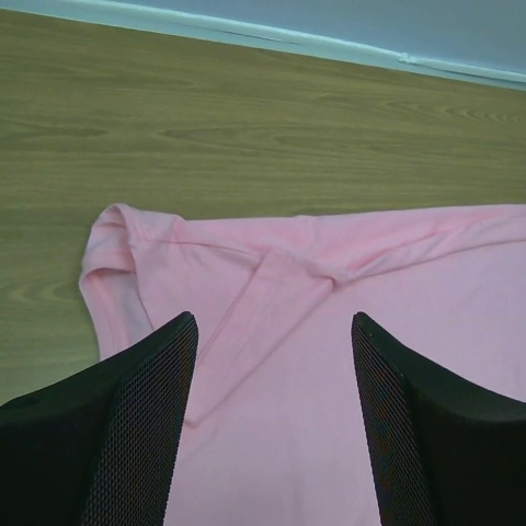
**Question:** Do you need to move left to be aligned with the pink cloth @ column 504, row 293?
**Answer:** No

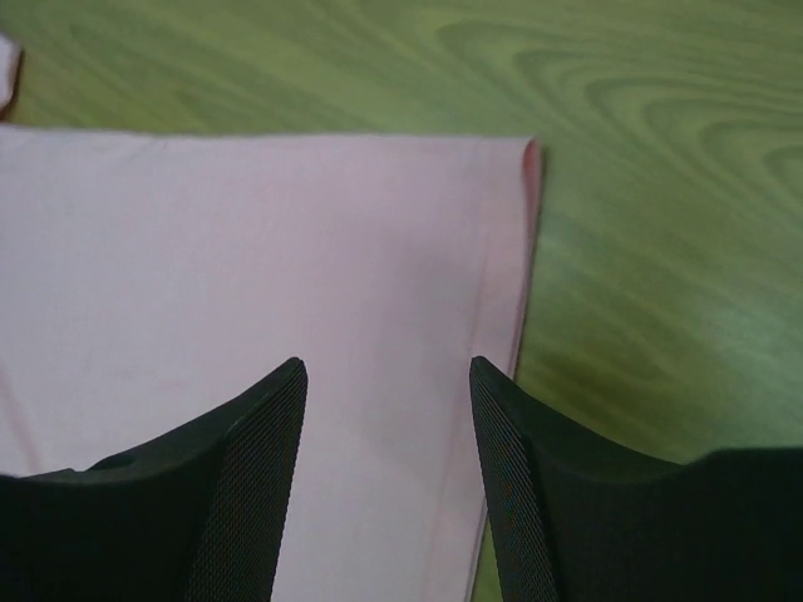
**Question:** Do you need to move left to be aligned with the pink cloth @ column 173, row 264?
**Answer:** Yes

